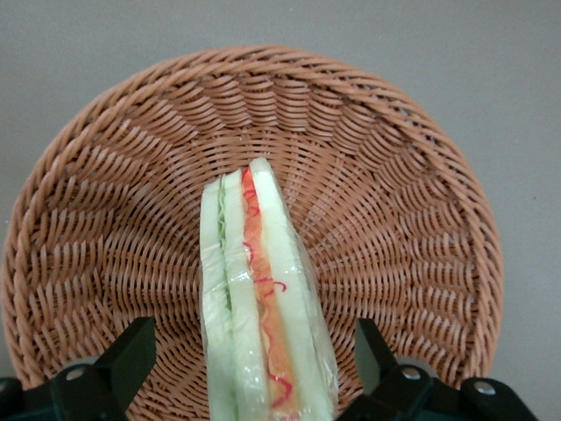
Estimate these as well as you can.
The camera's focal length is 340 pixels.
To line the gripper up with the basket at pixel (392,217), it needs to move 90 mm right.
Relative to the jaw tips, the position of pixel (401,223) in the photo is higher.
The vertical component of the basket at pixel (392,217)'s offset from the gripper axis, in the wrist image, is 38 mm up.
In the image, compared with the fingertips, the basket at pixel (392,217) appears higher.
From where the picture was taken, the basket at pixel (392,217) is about 239 mm away.
